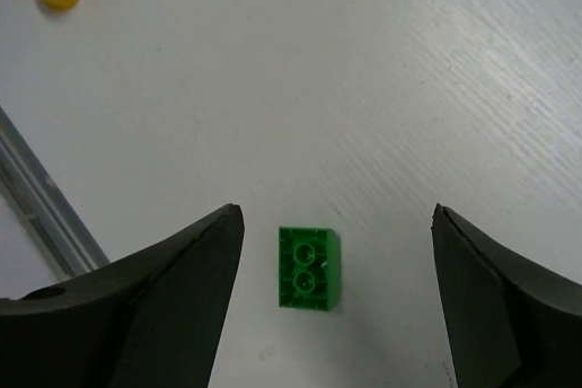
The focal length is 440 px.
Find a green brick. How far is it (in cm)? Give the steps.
Pixel: (308, 283)
Edges: (309, 228), (309, 309)
Size in pixels = 309 - 228 = 81 px
Physical size: about 4.7 cm
Distance from the camera = focal length * physical size / size in pixels = 440 * 4.7 / 81 = 25.5 cm
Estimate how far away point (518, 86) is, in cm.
24.5
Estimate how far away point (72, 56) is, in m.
0.329
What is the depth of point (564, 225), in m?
0.238
